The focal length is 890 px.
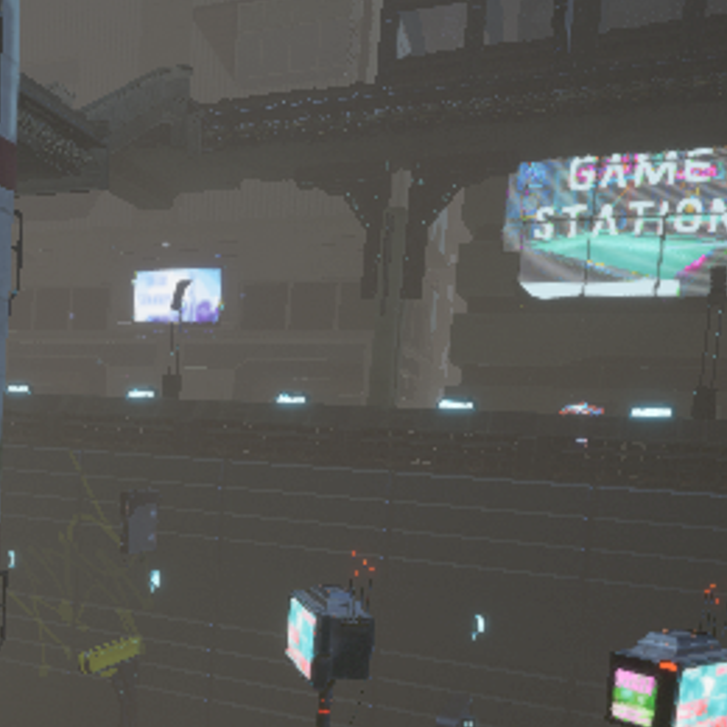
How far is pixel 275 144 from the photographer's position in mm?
34131

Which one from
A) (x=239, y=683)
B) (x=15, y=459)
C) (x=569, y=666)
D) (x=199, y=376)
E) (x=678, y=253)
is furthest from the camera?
(x=199, y=376)

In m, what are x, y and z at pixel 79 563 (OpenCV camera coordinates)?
(-11.03, 7.76, 32.90)

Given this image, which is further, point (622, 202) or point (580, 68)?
point (622, 202)

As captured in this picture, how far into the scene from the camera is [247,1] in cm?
5089

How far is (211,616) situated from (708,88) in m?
22.3

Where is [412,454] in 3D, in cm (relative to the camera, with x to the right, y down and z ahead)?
(142, 321, 3082)

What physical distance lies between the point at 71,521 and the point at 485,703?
16.5m

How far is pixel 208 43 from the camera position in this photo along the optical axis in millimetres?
50784

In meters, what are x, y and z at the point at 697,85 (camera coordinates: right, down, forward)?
(9.00, -7.47, 30.60)

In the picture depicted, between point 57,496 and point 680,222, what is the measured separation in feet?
86.2

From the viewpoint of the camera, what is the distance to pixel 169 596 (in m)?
31.9

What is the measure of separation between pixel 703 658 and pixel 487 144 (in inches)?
860

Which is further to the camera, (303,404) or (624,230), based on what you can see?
(624,230)

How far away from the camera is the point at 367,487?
3048 cm

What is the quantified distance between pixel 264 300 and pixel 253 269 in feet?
5.58

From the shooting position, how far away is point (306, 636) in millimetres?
17641

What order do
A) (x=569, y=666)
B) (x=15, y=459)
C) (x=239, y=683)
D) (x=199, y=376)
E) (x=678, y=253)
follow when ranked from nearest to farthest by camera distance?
(x=569, y=666) < (x=239, y=683) < (x=15, y=459) < (x=678, y=253) < (x=199, y=376)

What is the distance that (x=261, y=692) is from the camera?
30439mm

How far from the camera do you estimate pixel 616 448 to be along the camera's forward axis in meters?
29.7

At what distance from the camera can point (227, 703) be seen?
30.7 metres

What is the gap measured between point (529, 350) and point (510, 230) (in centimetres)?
505
